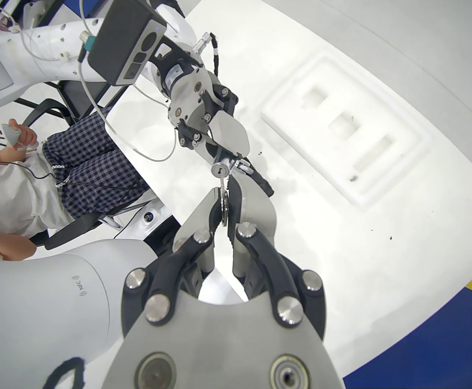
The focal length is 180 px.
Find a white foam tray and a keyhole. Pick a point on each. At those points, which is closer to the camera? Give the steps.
White foam tray: pixel (347, 135), depth ≈ 37.0 cm
Keyhole: pixel (219, 170), depth ≈ 17.0 cm
Depths: 17.0 < 37.0
Answer: keyhole
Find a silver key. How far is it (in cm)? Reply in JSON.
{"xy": [222, 196], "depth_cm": 11.8}
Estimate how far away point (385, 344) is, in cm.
35.2
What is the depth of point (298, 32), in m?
0.423
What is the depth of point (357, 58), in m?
0.938
